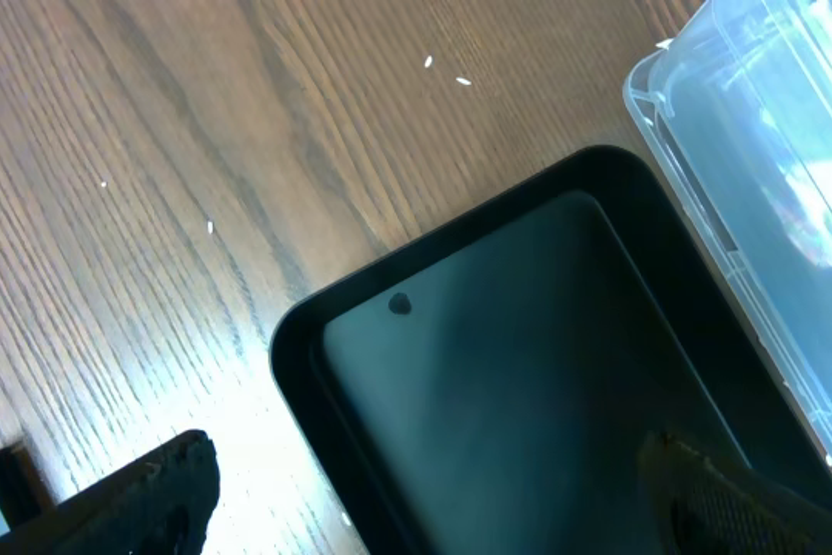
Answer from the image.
**Question:** how much left or right till im lined up with the black tray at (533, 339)
I need it in cm.
**Answer:** 5.5 cm to the right

**Question:** Along the approach vector, what's the offset from the TCP to the black tray? I need it in cm.
**Answer:** 14.5 cm

